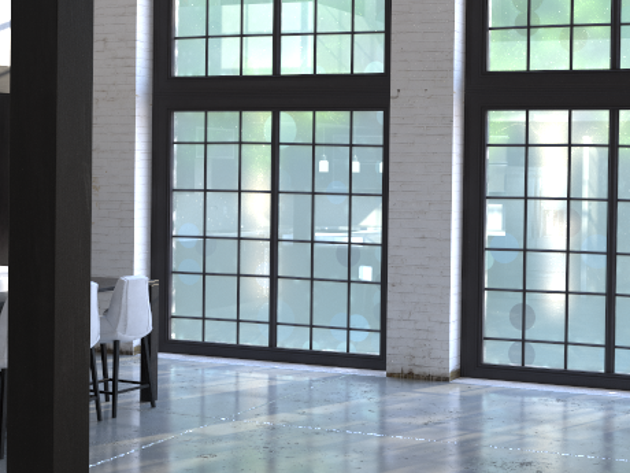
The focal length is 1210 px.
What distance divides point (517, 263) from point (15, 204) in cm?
686

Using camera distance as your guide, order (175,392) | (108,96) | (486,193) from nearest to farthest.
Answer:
(175,392) < (486,193) < (108,96)

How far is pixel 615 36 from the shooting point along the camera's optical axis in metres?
9.31

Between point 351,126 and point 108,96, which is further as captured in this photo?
point 108,96

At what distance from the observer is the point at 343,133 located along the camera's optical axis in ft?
34.3

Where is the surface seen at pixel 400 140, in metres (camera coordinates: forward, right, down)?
(9.87, 0.70, -0.78)

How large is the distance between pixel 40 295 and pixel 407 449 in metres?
4.40

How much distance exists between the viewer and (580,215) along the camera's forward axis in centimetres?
954

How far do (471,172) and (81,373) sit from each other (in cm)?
674

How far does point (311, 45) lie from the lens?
1054 cm

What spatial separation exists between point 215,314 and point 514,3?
386cm

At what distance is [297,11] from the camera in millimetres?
10592

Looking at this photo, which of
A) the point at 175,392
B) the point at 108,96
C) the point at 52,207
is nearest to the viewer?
the point at 52,207

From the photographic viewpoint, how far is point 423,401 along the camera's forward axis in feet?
29.4

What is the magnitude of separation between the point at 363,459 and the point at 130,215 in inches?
182

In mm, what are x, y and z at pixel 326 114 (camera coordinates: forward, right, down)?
(10509, 103, -1056)

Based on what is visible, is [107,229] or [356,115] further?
[107,229]

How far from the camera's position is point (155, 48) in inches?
440

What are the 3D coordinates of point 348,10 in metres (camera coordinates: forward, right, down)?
(10.37, 0.29, -1.94)

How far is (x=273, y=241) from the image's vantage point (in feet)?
35.3

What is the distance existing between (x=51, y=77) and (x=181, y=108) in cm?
781

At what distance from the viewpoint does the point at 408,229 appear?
987cm

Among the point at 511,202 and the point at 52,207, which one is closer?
the point at 52,207
